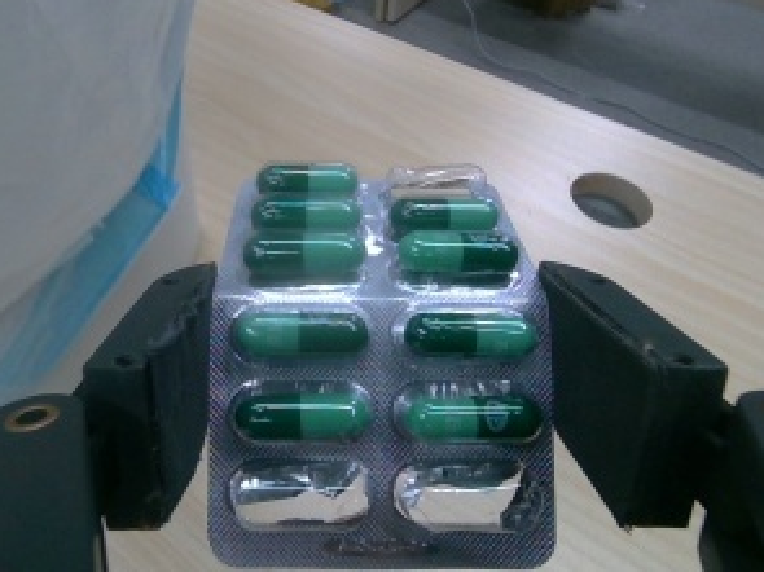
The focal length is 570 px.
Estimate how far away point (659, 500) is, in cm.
7.1
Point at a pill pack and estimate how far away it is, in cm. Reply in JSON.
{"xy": [379, 368], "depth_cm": 8.7}
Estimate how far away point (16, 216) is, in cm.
14.5
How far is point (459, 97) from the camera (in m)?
0.411
